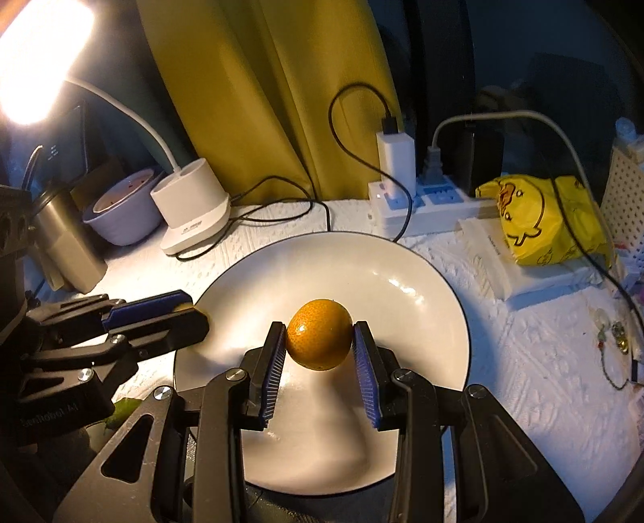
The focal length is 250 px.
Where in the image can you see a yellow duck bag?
(539, 217)

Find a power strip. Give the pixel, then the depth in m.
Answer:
(423, 201), 0.213 m

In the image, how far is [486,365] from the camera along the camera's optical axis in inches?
4.69

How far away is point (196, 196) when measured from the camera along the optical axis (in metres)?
0.278

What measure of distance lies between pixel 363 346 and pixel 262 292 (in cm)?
10.9

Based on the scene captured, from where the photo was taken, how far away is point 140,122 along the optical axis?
0.198 m

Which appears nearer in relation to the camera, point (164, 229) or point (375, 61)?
point (375, 61)

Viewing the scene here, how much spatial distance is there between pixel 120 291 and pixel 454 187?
405 millimetres

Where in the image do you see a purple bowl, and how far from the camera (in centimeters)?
(121, 209), 24.5 centimeters

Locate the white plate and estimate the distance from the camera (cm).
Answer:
[403, 290], 16.1 cm

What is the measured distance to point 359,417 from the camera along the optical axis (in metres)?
0.114

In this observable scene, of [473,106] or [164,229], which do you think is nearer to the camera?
[473,106]

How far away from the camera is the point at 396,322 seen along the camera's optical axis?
0.494 feet

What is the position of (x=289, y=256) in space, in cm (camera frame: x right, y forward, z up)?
(-2.4, 19.6, 0.6)

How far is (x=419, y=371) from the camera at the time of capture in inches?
4.85

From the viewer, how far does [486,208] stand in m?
0.193

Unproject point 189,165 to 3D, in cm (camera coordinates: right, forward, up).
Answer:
(-17.5, 28.2, 13.1)

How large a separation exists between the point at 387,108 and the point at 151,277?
0.314 m

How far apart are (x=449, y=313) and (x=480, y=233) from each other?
98 mm

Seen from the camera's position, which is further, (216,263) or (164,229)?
(164,229)

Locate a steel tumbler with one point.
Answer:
(69, 241)

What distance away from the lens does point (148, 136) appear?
0.760 feet
